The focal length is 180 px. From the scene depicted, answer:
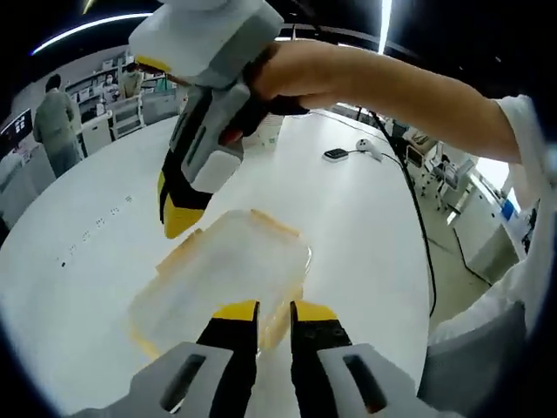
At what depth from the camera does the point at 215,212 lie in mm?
306

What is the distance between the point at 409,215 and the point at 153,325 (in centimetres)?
55.0

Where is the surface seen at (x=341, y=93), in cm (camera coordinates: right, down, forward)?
(4.6, -8.4, 10.1)

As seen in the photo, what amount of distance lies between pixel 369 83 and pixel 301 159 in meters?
0.423

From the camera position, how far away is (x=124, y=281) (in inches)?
7.10

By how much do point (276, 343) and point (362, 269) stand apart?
0.168 metres

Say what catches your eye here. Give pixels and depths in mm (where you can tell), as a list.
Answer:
- clear plastic food container (228, 282)
- yellow latch (276, 225): 301 mm
- person (54, 117)
- white counter (348, 235): 303 mm

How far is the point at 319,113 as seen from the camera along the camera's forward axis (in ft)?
4.031

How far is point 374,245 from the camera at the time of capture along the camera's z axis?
0.962ft

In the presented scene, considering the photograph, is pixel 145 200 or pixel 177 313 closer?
pixel 177 313

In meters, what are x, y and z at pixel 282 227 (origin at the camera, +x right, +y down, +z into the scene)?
(0.011, 0.019, 0.298)

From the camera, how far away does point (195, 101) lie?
11.4cm

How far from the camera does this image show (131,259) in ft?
0.685

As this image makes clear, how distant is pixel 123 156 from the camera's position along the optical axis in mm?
445

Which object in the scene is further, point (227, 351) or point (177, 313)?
point (177, 313)

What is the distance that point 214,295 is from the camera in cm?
20.0

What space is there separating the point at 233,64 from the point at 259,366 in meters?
0.244

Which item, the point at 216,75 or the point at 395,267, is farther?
the point at 395,267
